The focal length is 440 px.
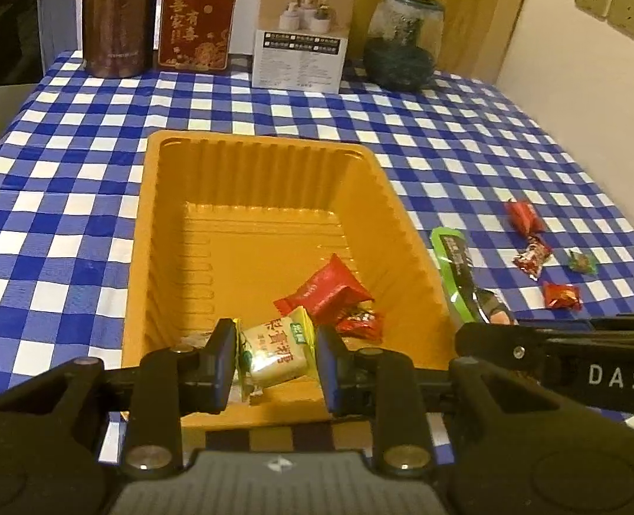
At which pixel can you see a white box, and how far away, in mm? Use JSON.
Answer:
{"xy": [305, 25], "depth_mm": 548}

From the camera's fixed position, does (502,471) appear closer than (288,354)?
Yes

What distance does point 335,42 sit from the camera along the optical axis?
57.1cm

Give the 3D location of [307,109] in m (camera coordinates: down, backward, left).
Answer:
(-0.203, -0.581, 0.011)

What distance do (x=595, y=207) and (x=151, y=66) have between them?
70.6 centimetres

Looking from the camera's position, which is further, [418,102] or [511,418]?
[418,102]

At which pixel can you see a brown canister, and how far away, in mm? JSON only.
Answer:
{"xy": [120, 10], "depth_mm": 491}

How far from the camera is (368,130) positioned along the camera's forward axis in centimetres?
57.1

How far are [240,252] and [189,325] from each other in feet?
0.287

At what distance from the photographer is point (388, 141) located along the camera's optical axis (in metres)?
0.561

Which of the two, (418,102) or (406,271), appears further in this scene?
(418,102)

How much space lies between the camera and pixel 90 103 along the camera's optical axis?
0.490 meters

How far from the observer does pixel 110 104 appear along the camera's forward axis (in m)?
0.499

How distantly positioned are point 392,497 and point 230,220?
0.361 metres

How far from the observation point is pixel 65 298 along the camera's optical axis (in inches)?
11.55

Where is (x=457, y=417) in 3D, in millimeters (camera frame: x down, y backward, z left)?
(34, -87, -30)

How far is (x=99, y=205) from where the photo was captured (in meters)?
0.370

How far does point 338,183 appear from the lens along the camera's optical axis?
42.8 cm

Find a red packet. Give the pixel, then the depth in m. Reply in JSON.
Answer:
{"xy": [329, 291], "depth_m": 0.314}

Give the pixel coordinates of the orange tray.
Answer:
[167,229]

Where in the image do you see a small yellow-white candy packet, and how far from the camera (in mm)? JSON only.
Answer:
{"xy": [276, 354], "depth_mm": 143}

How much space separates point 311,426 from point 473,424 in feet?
0.709

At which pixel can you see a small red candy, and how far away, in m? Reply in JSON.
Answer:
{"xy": [358, 323], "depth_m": 0.327}
